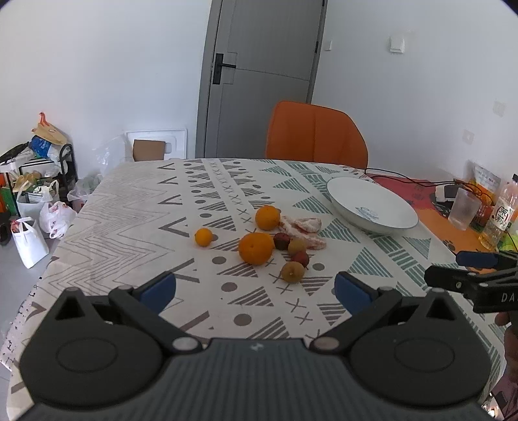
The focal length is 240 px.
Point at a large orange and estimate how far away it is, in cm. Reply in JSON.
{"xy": [256, 246], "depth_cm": 28.9}
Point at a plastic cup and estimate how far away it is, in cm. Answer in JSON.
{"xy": [463, 202], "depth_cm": 47.6}
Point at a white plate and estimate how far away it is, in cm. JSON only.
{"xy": [365, 203], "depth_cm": 49.1}
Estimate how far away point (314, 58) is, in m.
1.571
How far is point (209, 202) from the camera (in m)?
0.409
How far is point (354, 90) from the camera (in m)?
1.274
